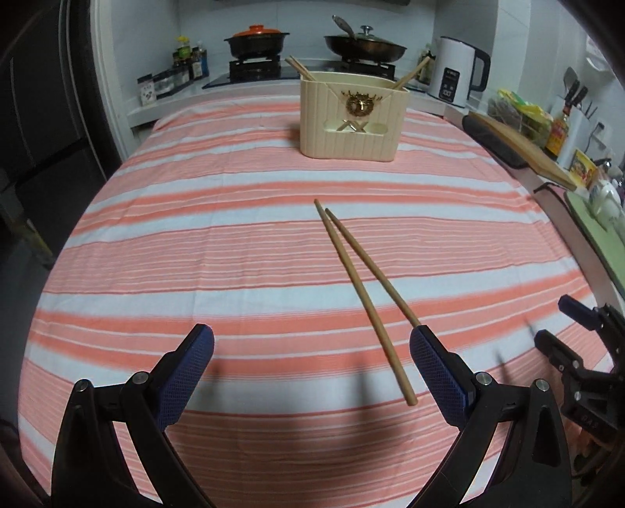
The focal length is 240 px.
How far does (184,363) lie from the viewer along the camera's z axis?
0.08m

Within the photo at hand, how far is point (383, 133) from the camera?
1.056ft

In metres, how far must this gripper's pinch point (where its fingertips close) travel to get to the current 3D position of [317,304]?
0.07

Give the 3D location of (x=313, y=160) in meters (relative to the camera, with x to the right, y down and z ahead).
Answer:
(0.005, -0.148, 0.347)

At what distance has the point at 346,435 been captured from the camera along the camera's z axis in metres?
0.13

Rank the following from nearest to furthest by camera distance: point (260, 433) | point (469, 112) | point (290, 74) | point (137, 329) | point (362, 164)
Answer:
point (260, 433) < point (137, 329) < point (362, 164) < point (469, 112) < point (290, 74)

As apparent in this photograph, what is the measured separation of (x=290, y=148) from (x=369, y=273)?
0.26m

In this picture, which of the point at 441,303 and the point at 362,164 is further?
the point at 362,164

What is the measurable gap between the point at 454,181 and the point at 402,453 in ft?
1.26

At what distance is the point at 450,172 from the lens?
1.163 feet

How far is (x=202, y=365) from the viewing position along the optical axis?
0.317 ft

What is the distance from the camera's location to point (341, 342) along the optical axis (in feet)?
0.58

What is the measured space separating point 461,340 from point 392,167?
0.911ft

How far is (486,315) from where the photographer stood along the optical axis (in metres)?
0.19

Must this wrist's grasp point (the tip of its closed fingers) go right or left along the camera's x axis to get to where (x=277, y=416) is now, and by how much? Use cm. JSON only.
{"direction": "left", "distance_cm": 2.3}

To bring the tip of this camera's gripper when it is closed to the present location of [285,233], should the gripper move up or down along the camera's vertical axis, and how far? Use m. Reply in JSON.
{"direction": "up", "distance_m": 0.061}

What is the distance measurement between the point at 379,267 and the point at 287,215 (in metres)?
0.12

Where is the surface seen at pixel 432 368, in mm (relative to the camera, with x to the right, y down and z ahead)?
(51, 45, 83)

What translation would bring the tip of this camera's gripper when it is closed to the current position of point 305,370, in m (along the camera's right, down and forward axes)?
(-0.003, 0.047, 0.033)

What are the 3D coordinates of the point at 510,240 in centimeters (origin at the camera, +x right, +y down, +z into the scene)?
(28.8, -2.6, 25.7)

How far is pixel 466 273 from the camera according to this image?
221 millimetres

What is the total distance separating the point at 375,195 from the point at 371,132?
11.2 cm

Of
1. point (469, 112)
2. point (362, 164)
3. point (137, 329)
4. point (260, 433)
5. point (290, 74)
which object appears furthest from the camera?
point (290, 74)

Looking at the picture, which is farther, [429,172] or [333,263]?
[429,172]

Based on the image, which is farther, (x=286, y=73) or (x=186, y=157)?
(x=286, y=73)

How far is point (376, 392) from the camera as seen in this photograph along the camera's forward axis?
0.15 meters

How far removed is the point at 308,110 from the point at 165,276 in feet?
0.93
